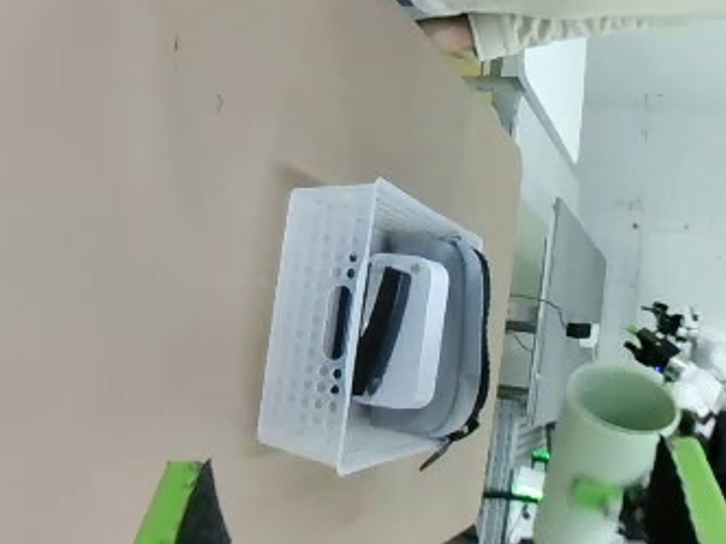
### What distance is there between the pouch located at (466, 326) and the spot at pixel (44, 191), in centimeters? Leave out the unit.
45

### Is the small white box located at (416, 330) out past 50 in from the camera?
nope

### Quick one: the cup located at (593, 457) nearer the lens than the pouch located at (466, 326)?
yep

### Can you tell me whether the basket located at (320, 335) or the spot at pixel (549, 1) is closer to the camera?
basket located at (320, 335)

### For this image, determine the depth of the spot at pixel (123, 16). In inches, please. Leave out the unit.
16

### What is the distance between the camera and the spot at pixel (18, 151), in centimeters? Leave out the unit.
35

